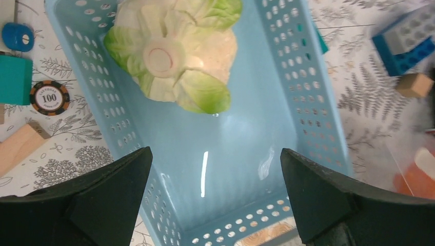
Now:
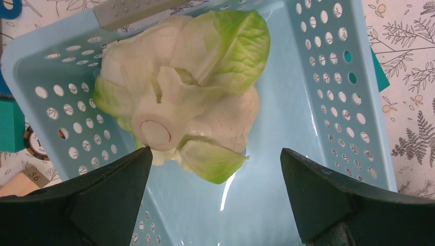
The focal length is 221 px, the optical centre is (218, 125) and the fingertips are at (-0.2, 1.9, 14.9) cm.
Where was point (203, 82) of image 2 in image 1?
[198, 20]
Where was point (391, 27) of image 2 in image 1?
[325, 11]
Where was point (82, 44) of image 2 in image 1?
out of view
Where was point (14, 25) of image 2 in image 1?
out of view
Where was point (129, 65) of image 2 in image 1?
[144, 8]
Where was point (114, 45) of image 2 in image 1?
[129, 0]
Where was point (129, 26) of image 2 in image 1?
out of view
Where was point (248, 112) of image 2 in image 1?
[229, 49]
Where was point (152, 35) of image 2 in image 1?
out of view
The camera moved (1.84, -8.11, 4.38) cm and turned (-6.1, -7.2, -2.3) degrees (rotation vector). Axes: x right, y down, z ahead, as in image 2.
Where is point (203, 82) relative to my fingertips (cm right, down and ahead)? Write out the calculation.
Match in image 1: (198, 20)
Lens distortion: small
With the camera's turn undone = (198, 20) rotated by (6.1, 7.2, 2.3) degrees = (230, -10)
Shift in y = -10 - 82 = -92 px
Pixels from centre = -10 - 125 = -135 px
Depth = (focal length * move down - pixels from centre * move ahead) / shift = (221 * (-8.11) - (-135) * 4.38) / (-92) = (-1792.31 - (-591.3)) / (-92) = -1201.01 / (-92) = 13.1 cm
Right of the camera = (x - centre x) * depth / focal length = (203 - 218) * 13.1 / 221 = -0.9 cm
Down from the camera = (y - centre y) * depth / focal length = (82 - 125) * 13.1 / 221 = -2.5 cm
Offset = (right, down, depth) - fingertips = (-0.9, -2.5, 13.1) - (-0.2, 1.9, 14.9) = (-0.7, -4.4, -1.8) cm
If I closed now, would that point be between the fingertips? no
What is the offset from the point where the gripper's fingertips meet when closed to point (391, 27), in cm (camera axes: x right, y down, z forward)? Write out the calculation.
Match in image 1: (325, 11)
Lens distortion: small
With the camera's turn undone = (325, 11) rotated by (6.1, 7.2, 2.3) degrees = (376, -26)
Shift in y = -26 - 27 = -53 px
Pixels from centre = -26 - 125 = -151 px
Depth = (focal length * move down - pixels from centre * move ahead) / shift = (221 * (-8.11) - (-151) * 4.38) / (-53) = (-1792.31 - (-661.38)) / (-53) = -1130.93 / (-53) = 21.3 cm
Right of the camera ≈ 16.9 cm
Down from the camera ≈ -9.5 cm
Offset = (right, down, depth) - fingertips = (16.9, -9.5, 21.3) - (-0.2, 1.9, 14.9) = (17.1, -11.4, 6.4) cm
If I closed now, would that point be between the fingertips? no
